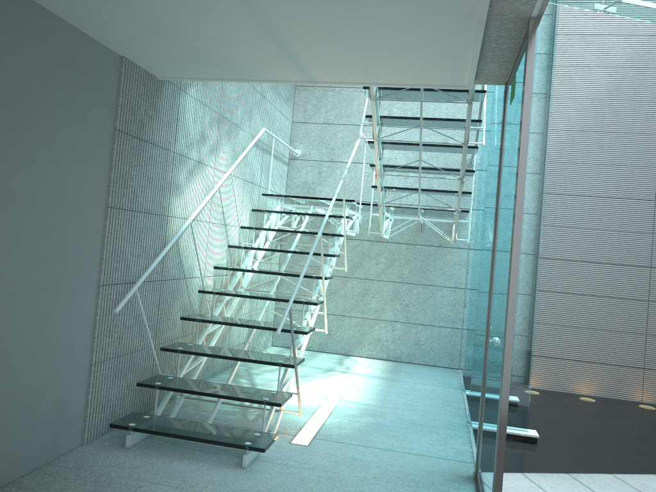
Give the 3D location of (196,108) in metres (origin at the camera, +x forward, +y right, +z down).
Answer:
(3.83, -0.89, -0.79)

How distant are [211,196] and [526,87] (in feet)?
7.86

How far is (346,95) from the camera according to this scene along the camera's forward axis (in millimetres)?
6065

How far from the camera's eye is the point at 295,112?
6.16 meters

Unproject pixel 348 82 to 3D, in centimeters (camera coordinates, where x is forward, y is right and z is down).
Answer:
(307, 11, -78)

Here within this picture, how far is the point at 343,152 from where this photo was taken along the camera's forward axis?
6.04 meters

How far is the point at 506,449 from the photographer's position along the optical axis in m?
3.56

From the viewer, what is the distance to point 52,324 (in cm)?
258

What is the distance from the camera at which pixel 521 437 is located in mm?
3728

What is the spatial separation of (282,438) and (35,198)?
1.84m

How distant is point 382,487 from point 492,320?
0.95m

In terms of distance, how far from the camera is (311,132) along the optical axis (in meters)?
6.12

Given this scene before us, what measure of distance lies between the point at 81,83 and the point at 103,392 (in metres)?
1.59

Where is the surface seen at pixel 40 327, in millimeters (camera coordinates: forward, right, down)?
(2510, -1270, 445)

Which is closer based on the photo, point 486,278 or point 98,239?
point 98,239

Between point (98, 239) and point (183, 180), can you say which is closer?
point (98, 239)

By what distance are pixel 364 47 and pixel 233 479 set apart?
206cm

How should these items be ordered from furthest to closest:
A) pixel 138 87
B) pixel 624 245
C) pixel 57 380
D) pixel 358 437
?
pixel 624 245 → pixel 358 437 → pixel 138 87 → pixel 57 380

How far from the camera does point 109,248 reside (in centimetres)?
297

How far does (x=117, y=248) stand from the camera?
3.04m

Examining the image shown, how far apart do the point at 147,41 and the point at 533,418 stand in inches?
148

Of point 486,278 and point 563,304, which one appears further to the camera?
point 563,304

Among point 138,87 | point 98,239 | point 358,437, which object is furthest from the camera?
point 358,437
